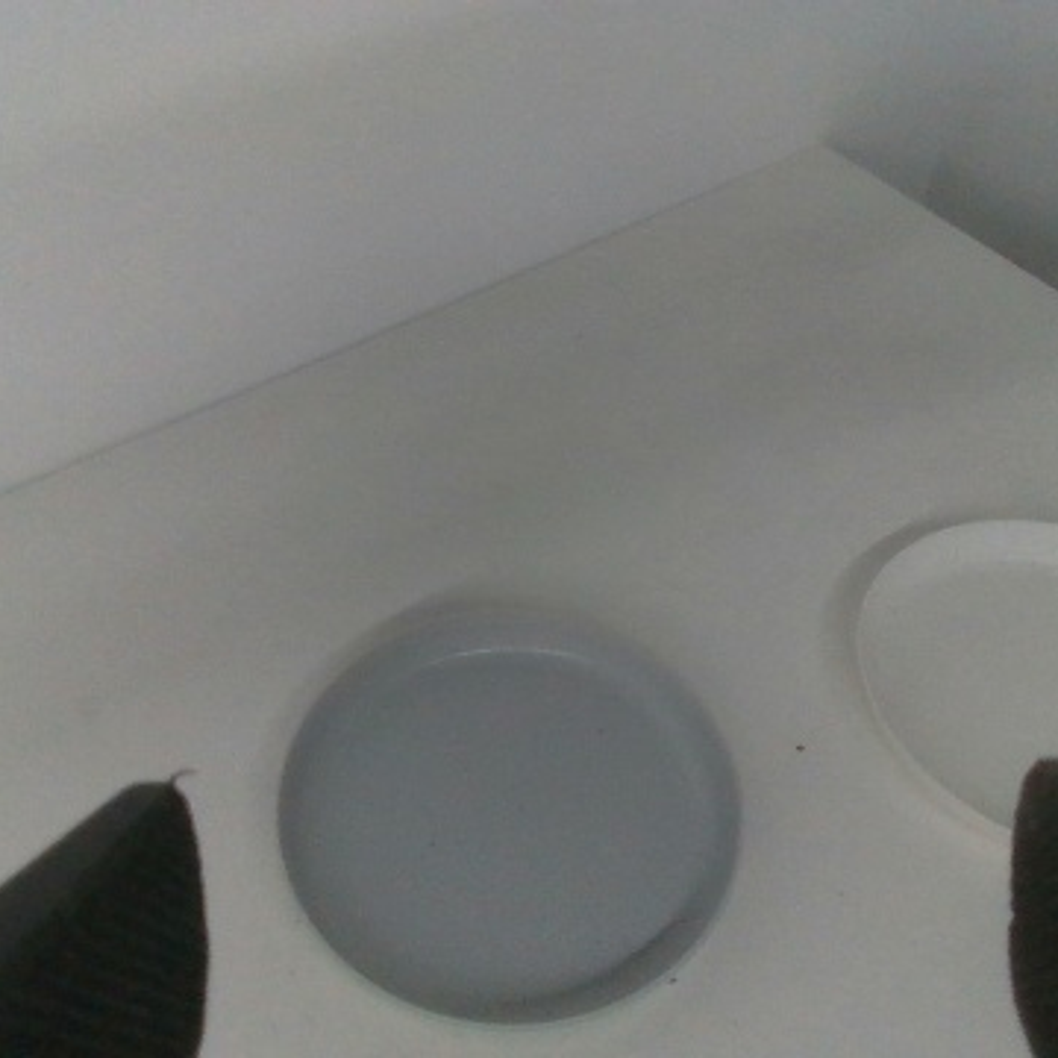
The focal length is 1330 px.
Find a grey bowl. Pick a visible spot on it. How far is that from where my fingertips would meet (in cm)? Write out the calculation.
Where the fingertips would meet: at (617, 855), depth ≈ 11.9 cm
Grey bowl: at (501, 824), depth ≈ 55.0 cm
Ahead = object depth - fingertip depth = 55.0 - 11.9 = 43.1 cm
Right of the fingertips ≈ -3.5 cm
Down from the fingertips ≈ 9.1 cm
Total distance = √(ahead² + right² + down²) = √(43.1² + (-3.5)² + 9.1²) = 44.2 cm
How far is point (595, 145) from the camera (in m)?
0.783
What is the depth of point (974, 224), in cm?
105.0
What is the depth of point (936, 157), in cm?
103.0
